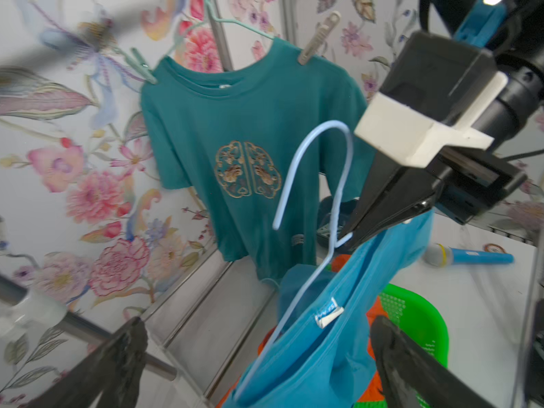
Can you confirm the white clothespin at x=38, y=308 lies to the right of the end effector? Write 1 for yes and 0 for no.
0
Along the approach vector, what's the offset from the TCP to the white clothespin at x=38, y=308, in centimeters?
11.8 centimeters
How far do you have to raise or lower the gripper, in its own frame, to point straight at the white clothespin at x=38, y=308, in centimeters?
down by 13.2 centimeters
